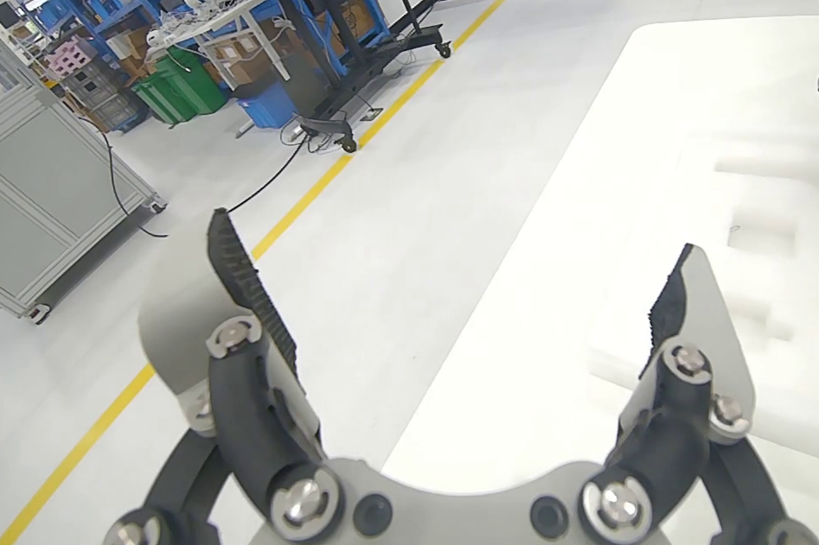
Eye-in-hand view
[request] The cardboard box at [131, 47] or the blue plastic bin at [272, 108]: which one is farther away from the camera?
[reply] cardboard box
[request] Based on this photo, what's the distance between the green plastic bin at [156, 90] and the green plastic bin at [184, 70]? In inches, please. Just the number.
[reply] 18.9
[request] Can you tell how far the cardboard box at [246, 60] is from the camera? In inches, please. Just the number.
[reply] 110.6
